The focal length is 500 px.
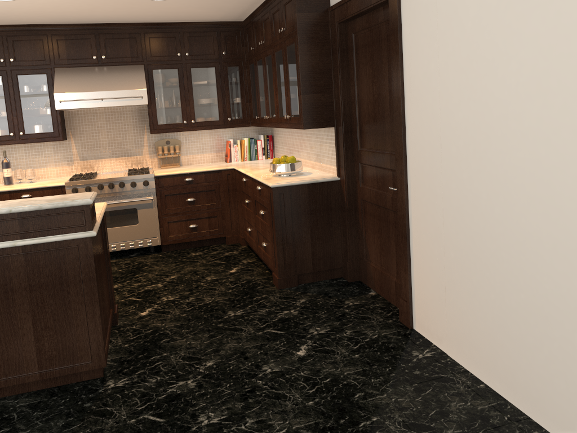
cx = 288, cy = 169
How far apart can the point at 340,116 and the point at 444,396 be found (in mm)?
2309

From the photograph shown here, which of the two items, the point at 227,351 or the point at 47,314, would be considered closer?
the point at 47,314

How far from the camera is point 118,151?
5.95m

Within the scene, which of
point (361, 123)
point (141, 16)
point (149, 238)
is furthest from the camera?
point (149, 238)

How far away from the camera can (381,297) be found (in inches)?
154

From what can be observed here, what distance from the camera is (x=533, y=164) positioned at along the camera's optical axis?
85.4 inches

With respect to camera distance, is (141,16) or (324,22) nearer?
(324,22)

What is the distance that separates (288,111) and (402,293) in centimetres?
196

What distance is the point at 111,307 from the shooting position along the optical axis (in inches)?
144

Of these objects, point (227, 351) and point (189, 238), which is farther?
point (189, 238)

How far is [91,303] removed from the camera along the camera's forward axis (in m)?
2.85

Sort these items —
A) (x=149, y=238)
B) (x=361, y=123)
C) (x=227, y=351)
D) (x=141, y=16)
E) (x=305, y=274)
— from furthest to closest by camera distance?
(x=149, y=238), (x=141, y=16), (x=305, y=274), (x=361, y=123), (x=227, y=351)

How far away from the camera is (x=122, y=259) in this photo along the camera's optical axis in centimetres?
550

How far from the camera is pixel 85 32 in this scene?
215 inches

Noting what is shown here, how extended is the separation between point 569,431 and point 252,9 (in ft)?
14.9

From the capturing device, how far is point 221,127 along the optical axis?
19.6 feet

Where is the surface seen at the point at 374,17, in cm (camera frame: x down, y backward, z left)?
(-110, -359, -62)

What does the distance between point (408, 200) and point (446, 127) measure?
659 mm

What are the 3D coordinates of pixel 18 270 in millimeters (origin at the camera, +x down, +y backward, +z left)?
(556, -2729, 1479)

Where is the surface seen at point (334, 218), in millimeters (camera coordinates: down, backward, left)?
(428, -4348, -401)

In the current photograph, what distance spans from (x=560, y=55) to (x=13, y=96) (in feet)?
17.1

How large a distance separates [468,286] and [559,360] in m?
0.63

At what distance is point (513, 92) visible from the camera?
2.25 metres
